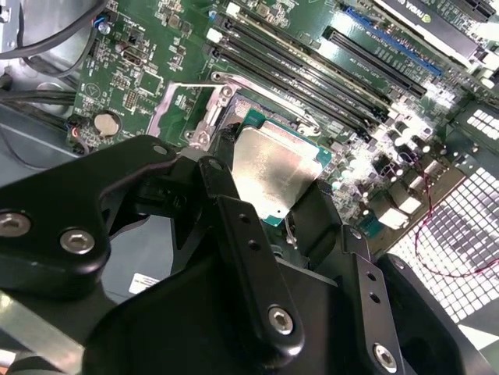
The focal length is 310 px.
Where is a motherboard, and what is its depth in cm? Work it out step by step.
Pixel: (354, 82)
Endpoints: (75, 114), (454, 114)
Size in pixels = 454 - 75 = 379 px
Actual size ~ 32.0 cm
Distance = focal length * actual size / size in pixels = 310 * 32.0 / 379 = 26.2 cm
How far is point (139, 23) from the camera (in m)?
0.222
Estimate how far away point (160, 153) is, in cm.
10.5
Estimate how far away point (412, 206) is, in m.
0.274
